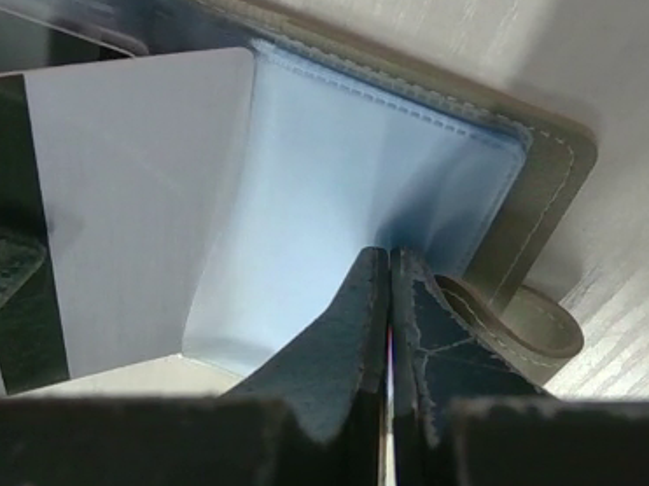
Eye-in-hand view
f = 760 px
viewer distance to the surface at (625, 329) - 15.5 cm
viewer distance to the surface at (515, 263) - 14.8 cm
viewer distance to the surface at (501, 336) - 15.6 cm
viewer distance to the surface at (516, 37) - 11.7 cm
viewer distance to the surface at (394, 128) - 13.2 cm
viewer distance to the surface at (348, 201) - 14.7 cm
